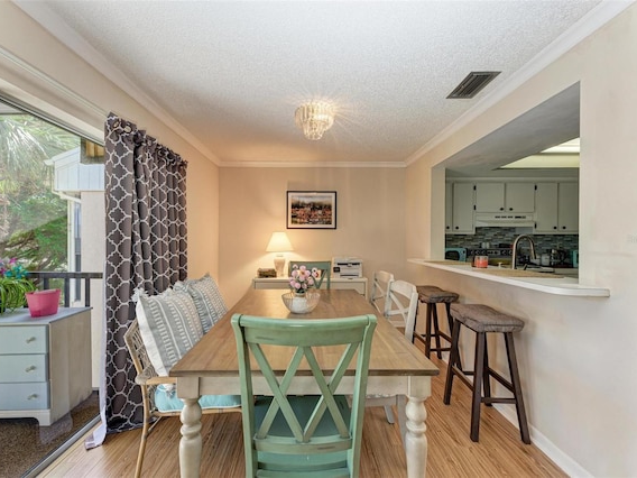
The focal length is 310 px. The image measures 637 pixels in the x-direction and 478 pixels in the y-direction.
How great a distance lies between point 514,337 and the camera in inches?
87.1

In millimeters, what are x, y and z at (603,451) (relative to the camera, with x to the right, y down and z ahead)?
(1363, 1017, 1527)

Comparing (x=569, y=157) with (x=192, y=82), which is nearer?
(x=192, y=82)

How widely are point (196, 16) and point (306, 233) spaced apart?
3.06 m

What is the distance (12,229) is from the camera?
1562 millimetres

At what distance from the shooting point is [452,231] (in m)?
4.22

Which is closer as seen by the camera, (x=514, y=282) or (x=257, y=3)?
(x=257, y=3)

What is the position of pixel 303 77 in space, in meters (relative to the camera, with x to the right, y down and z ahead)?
(-0.10, -1.05, 2.02)

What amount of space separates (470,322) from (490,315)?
0.16 m

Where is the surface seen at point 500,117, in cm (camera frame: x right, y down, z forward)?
(131, -87, 227)

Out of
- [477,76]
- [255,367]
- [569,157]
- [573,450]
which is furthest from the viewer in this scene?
[569,157]

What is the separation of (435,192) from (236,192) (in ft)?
8.46

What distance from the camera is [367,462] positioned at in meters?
1.75

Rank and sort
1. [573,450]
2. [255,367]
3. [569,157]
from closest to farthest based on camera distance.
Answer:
1. [255,367]
2. [573,450]
3. [569,157]

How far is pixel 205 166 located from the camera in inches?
147

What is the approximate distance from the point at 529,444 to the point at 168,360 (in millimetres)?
2185

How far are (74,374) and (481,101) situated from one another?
355 cm

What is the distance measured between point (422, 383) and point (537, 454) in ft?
4.21

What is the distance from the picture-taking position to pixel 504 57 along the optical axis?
6.08ft

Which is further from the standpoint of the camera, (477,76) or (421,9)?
(477,76)

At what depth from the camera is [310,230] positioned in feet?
14.2

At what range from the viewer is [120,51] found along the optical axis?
1.72 m

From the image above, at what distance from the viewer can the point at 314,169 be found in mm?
4301
